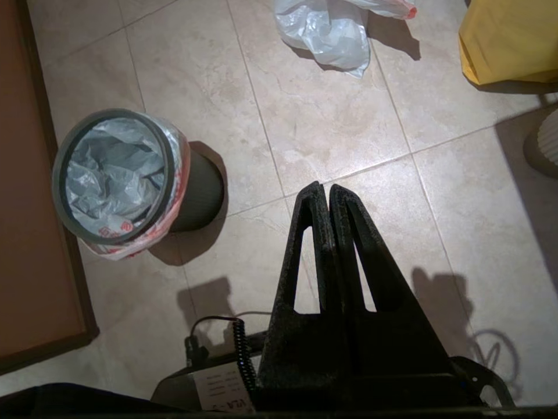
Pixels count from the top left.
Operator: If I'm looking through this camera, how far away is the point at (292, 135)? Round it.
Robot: approximately 89 cm
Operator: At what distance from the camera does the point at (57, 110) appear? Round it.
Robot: approximately 112 cm
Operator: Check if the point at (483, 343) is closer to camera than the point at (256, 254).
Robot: yes
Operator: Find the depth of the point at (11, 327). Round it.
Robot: approximately 84 cm
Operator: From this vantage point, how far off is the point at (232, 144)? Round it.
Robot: approximately 94 cm
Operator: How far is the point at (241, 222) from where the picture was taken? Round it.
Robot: approximately 92 cm
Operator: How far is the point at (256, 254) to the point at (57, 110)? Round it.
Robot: approximately 74 cm
